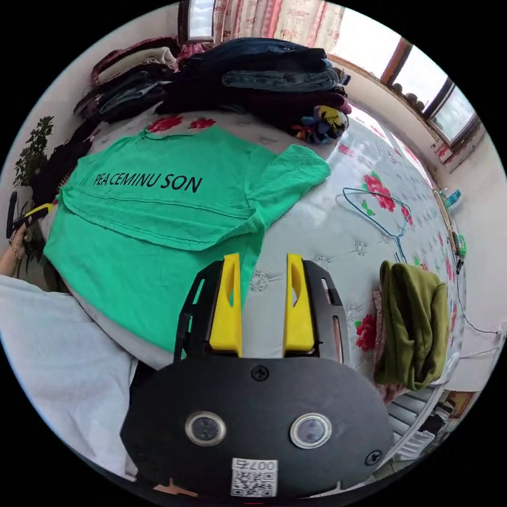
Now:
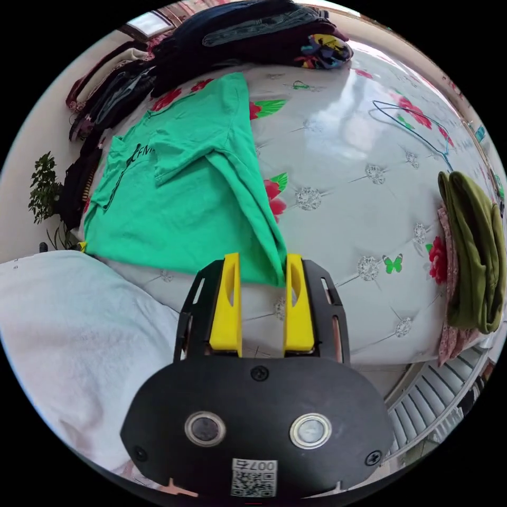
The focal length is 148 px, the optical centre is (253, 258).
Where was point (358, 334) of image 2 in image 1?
hidden
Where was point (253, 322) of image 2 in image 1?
hidden
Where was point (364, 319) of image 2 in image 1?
hidden
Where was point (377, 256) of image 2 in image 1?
hidden
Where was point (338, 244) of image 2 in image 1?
[274, 322]
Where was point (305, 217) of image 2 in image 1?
[252, 297]
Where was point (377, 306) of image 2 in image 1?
hidden
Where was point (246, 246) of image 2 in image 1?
hidden
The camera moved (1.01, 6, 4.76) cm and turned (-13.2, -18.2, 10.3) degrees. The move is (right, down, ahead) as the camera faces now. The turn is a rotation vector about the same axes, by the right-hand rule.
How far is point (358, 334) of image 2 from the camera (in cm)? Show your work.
Same point in image 1: hidden, so can't triangulate
Depth by eye ≈ 17.7 cm
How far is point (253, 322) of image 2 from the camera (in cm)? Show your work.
Same point in image 1: hidden, so can't triangulate
Depth by eye ≈ 21.4 cm
